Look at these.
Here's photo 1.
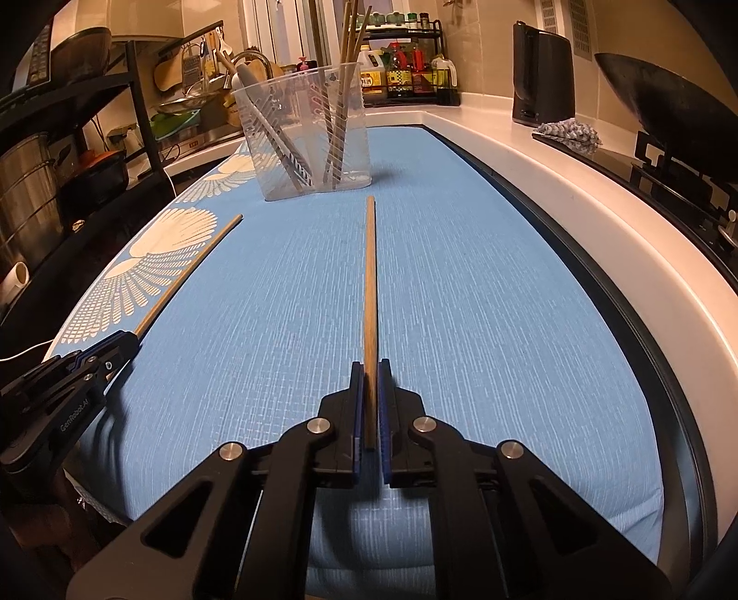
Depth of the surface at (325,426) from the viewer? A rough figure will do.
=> About 77 mm
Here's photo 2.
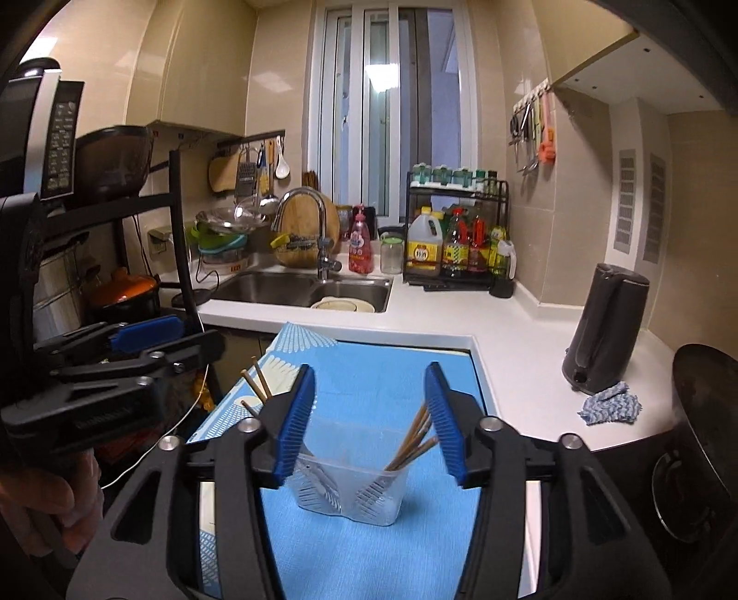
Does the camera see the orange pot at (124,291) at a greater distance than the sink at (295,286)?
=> Nope
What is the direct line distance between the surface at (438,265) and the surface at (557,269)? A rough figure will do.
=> About 454 mm
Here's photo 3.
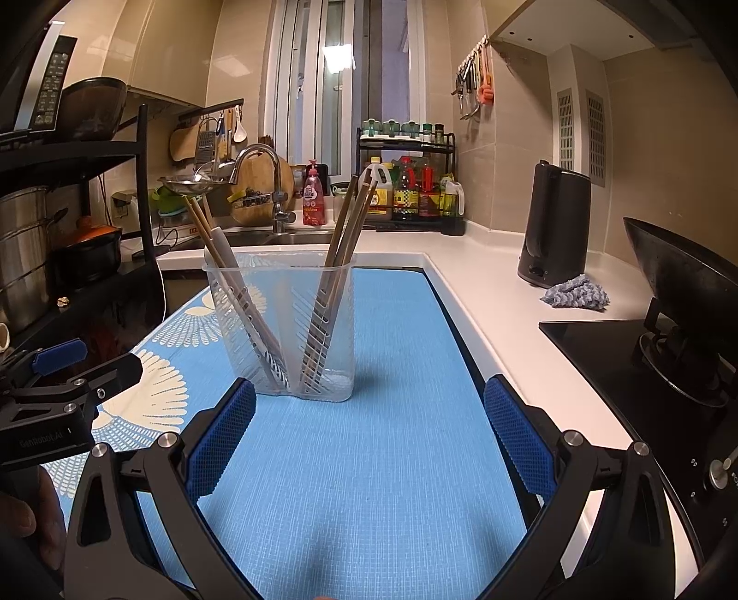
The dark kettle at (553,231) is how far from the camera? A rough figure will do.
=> About 439 mm
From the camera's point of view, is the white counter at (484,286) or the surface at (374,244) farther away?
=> The surface at (374,244)
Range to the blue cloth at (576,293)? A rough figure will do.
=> About 407 mm
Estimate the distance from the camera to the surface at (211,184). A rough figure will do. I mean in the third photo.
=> About 1001 mm
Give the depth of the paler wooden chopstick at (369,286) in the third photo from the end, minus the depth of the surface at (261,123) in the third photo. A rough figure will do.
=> -914 mm
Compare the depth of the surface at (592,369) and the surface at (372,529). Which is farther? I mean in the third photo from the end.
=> The surface at (592,369)
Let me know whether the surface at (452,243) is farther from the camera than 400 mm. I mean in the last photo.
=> Yep
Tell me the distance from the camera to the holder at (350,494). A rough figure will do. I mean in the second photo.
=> About 266 mm
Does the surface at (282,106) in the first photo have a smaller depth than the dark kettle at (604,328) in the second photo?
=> Yep
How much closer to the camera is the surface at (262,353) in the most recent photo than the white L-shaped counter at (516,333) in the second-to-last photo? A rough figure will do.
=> 403 mm
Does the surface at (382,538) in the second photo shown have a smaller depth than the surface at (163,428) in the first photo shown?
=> Nope
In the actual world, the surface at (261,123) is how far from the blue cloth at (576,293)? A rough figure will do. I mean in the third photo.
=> About 1405 mm
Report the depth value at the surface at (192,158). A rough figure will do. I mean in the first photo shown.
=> About 666 mm
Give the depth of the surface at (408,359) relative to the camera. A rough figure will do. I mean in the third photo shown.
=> About 374 mm
